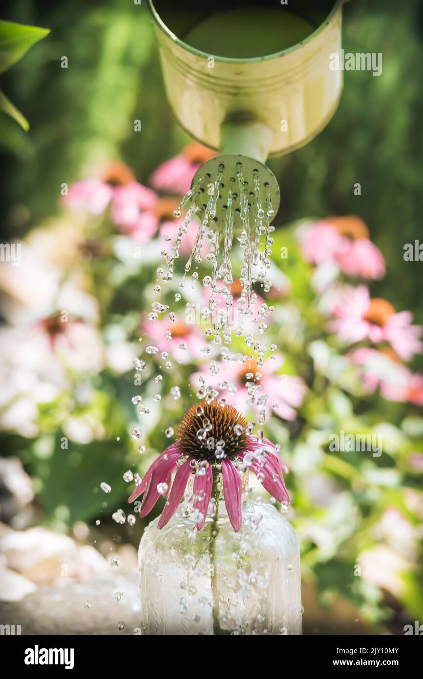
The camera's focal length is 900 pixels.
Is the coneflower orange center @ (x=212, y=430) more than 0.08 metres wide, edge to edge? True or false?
False
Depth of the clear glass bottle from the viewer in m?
0.44
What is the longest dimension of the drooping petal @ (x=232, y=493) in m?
0.03
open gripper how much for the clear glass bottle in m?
0.08
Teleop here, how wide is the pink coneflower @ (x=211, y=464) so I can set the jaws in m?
0.08
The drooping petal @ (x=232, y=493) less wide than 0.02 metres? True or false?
True
